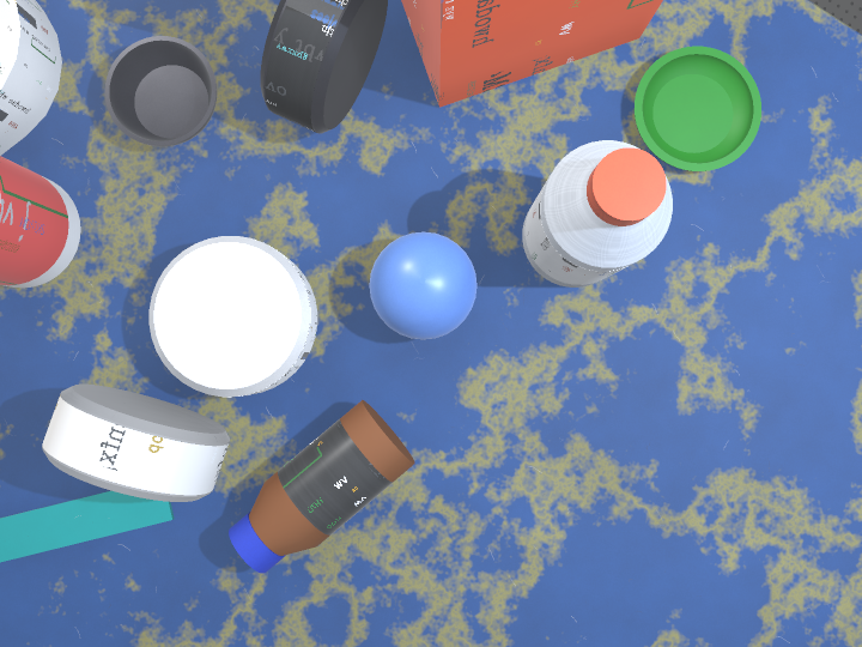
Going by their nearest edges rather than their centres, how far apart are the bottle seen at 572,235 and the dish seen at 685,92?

1.3 inches

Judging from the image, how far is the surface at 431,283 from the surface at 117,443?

6.5 inches

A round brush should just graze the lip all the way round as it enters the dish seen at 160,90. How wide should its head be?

2.2 inches

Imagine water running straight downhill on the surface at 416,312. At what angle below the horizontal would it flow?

35 degrees

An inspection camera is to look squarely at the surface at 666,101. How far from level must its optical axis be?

90 degrees

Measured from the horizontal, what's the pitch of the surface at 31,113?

90 degrees

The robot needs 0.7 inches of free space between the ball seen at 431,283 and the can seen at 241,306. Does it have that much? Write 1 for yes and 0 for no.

1

